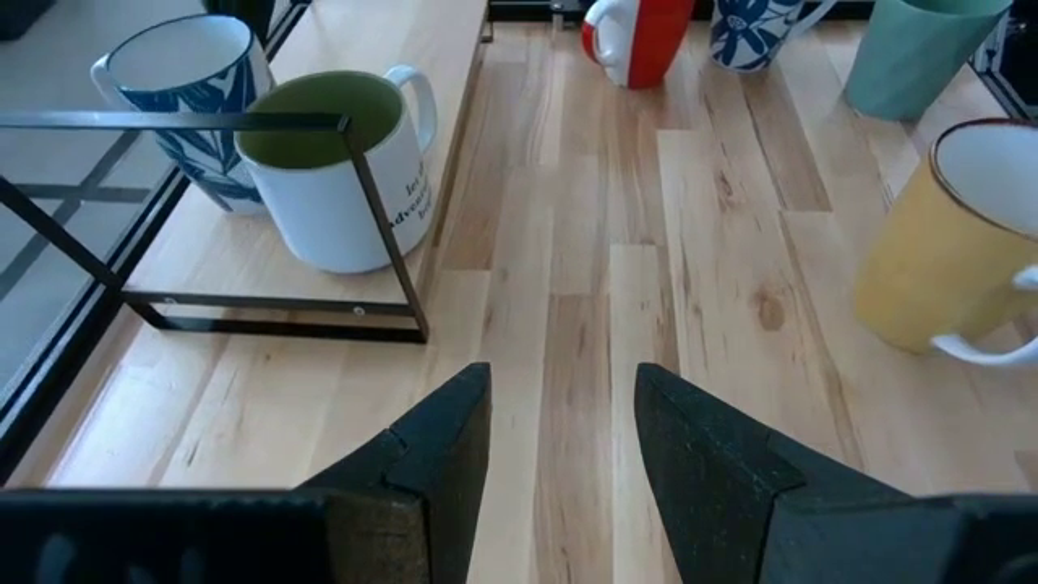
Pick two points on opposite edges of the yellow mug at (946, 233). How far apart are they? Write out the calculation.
Physical span ≈ 12.5 cm
Endpoints: (946, 132), (946, 351)
Span in the image = 351 - 132 = 219 px
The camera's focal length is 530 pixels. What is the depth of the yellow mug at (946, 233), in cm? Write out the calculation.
Depth = focal length · physical span / span in the image = 530 · 12.5 / 219 = 30.3 cm
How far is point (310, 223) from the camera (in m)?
0.291
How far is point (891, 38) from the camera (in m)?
0.428
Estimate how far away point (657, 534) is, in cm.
28.0
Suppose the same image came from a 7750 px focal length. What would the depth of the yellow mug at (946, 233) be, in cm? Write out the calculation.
Depth = focal length · physical span / span in the image = 7750 · 12.5 / 219 = 442.4 cm
